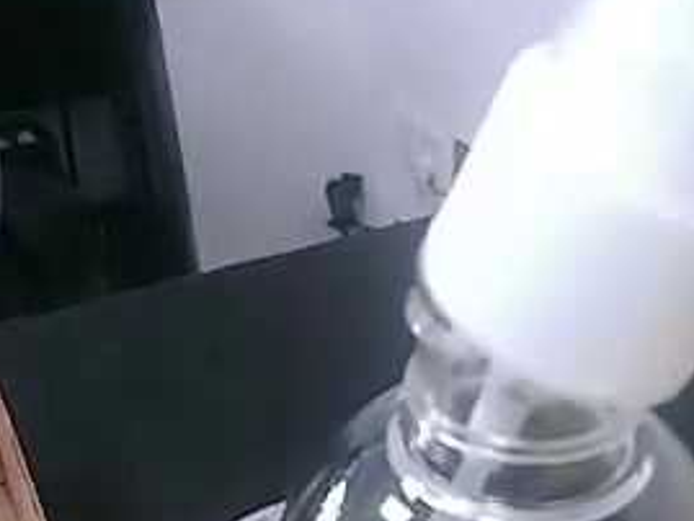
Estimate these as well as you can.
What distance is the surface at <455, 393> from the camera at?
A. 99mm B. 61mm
A
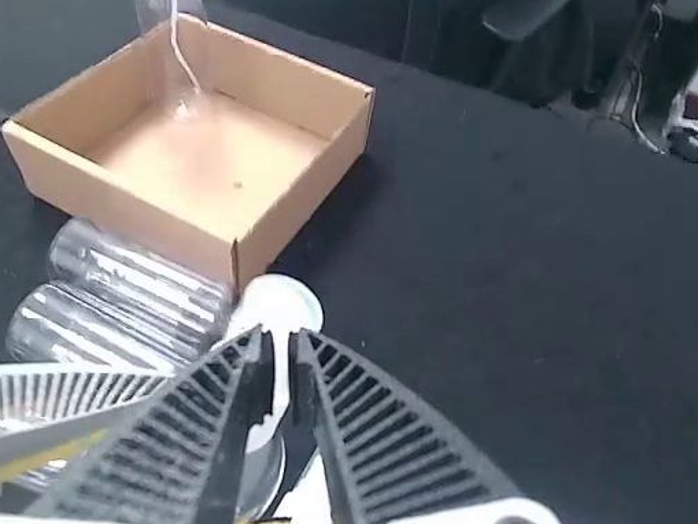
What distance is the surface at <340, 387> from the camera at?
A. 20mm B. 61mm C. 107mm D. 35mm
C
